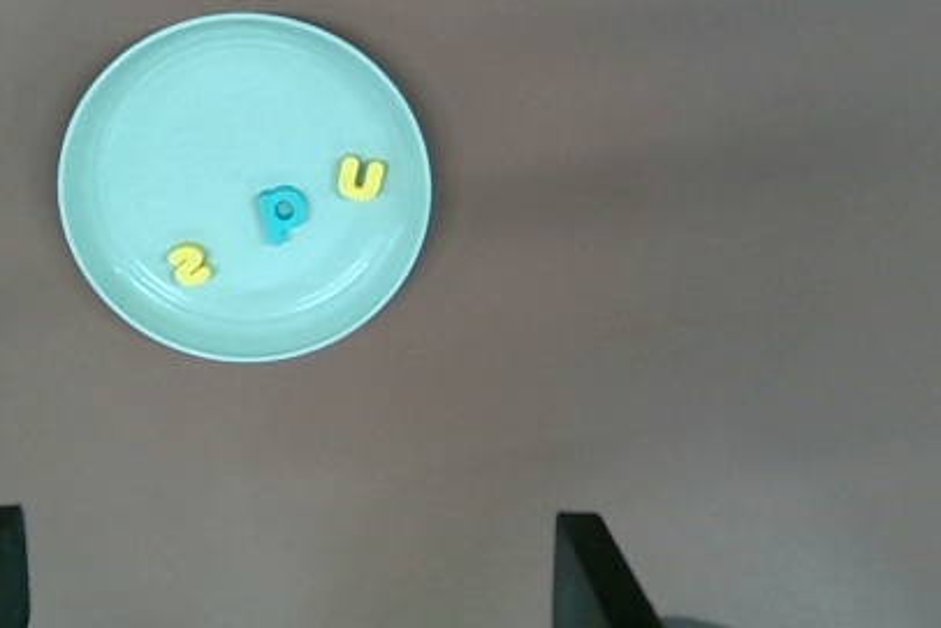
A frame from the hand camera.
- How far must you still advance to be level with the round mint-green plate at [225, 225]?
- 0.347 metres in the pointing direction.
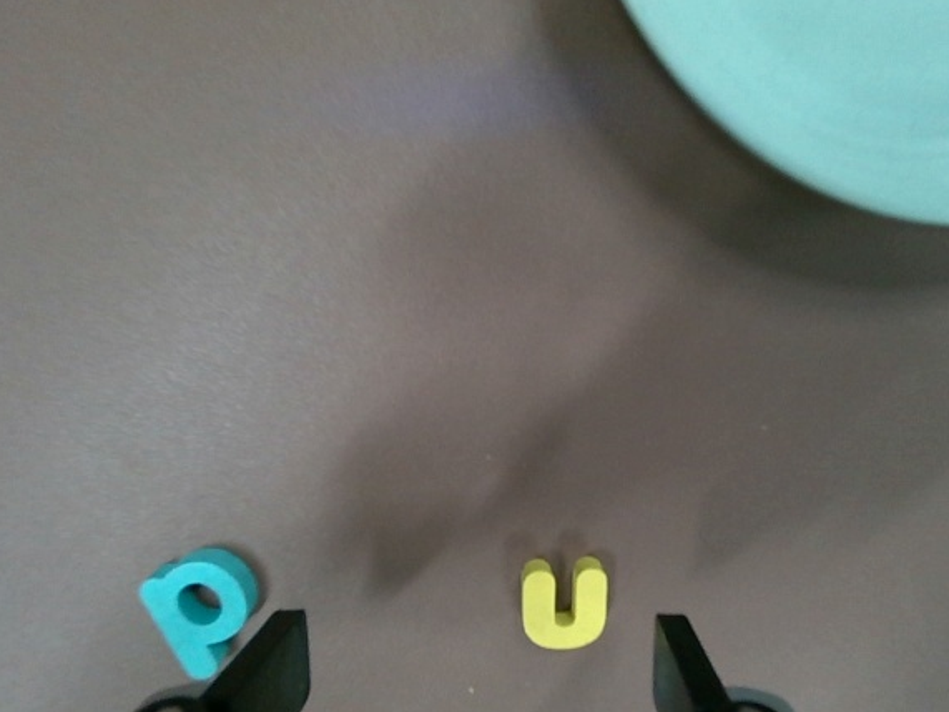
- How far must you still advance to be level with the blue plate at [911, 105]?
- 0.008 metres in the pointing direction.
